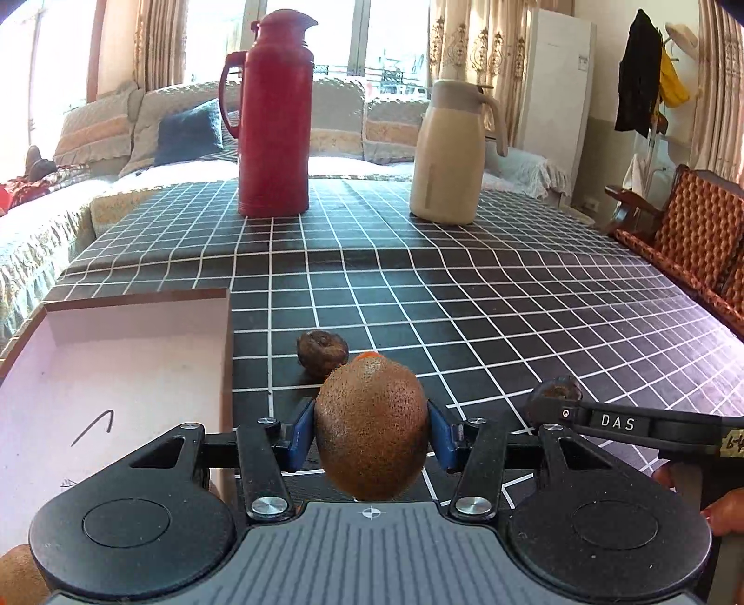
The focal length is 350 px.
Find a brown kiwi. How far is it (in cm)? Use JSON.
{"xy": [370, 406], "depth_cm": 11.6}
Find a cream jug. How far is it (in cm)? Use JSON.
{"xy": [450, 148], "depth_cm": 53.7}
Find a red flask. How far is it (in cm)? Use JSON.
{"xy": [272, 131], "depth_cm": 50.2}
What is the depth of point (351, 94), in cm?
176.9
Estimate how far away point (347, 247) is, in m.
0.463
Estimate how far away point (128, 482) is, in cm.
5.8
